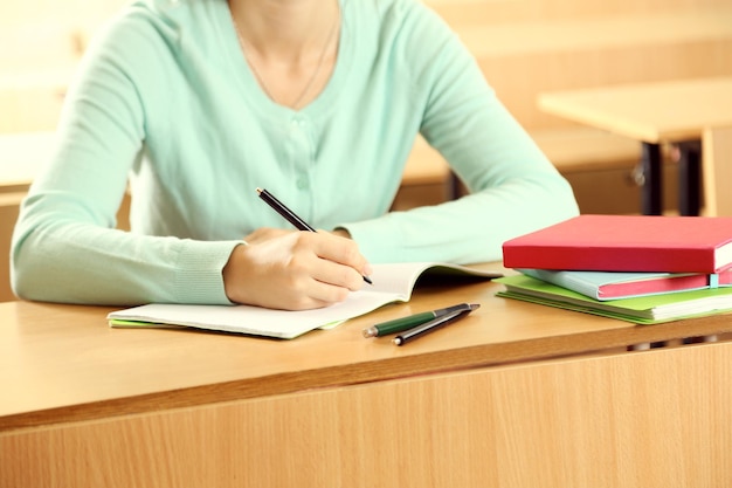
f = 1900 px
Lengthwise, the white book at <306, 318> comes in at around 0.3 meters.
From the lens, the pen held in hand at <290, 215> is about 1.7 meters away.
